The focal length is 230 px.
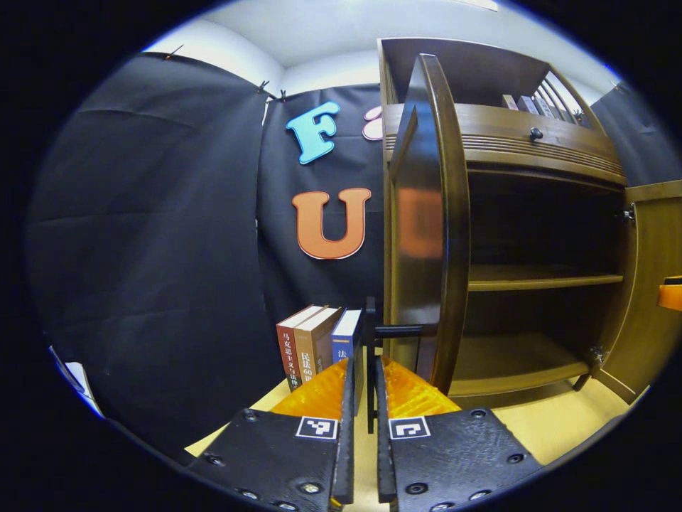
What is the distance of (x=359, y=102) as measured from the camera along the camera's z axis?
30.47 inches

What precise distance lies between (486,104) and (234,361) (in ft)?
4.571

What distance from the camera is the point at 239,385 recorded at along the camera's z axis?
2.164 ft

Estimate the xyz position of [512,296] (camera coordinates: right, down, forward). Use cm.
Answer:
(52.2, 14.6, 55.1)

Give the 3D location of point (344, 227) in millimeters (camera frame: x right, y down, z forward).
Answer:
(11, -116, 837)

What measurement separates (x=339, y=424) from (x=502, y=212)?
691 millimetres

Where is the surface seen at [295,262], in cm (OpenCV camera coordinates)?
(-17.8, 2.7, 87.0)

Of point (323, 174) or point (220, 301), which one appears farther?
point (323, 174)

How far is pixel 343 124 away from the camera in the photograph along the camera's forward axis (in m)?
0.794

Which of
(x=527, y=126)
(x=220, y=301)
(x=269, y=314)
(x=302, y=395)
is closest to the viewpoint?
(x=302, y=395)

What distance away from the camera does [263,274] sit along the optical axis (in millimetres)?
880

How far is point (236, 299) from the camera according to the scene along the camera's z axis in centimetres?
71.1

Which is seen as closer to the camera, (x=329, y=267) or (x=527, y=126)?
(x=527, y=126)

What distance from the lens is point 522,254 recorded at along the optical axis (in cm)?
52.6

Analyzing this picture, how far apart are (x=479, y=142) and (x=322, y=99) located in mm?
866

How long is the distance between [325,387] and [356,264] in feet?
2.418

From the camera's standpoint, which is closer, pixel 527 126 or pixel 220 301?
pixel 527 126

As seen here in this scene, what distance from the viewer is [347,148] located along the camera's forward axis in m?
0.800

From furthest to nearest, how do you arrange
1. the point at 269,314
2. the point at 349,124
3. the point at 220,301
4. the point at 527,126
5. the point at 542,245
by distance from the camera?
the point at 269,314 → the point at 349,124 → the point at 220,301 → the point at 542,245 → the point at 527,126

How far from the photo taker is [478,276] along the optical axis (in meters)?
0.368

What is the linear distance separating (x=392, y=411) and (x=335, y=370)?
0.164 ft

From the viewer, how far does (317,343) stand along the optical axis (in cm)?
40.4

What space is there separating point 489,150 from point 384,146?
17.1cm
